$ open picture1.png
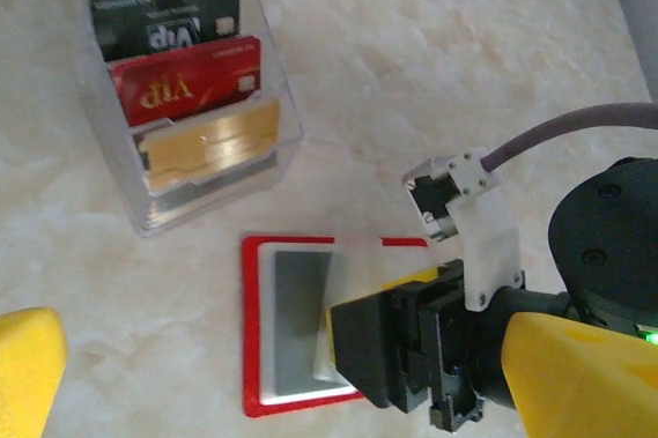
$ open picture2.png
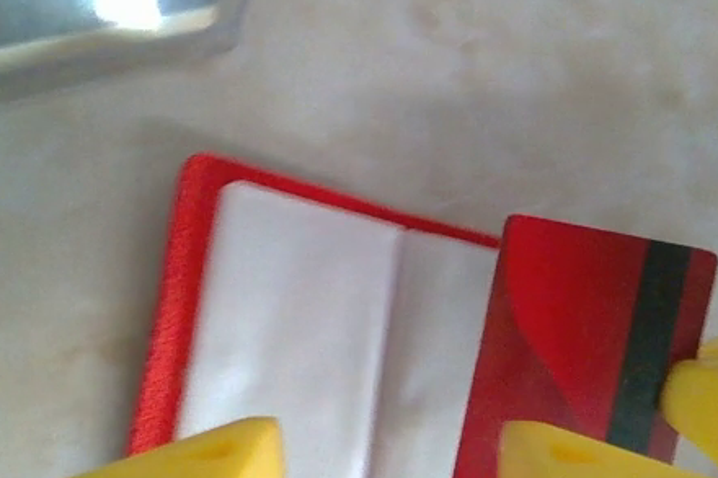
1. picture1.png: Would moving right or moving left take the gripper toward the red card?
left
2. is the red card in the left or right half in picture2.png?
right
